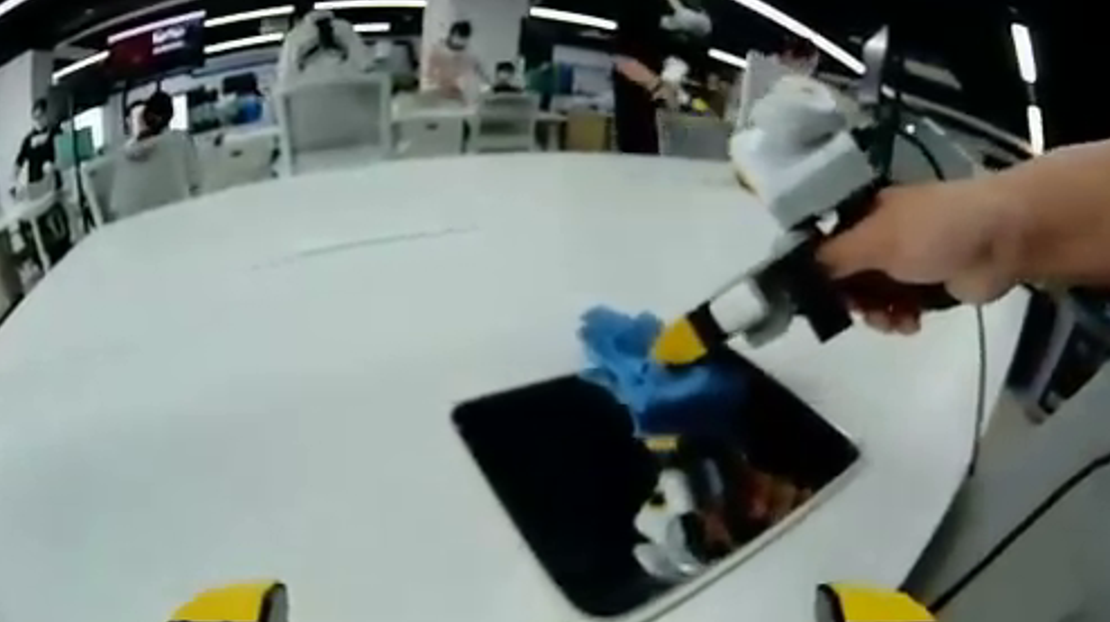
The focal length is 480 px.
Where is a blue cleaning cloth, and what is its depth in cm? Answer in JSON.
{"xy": [695, 400], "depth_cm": 29.6}
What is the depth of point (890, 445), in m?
0.280
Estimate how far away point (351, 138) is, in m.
1.597
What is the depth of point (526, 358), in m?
0.341
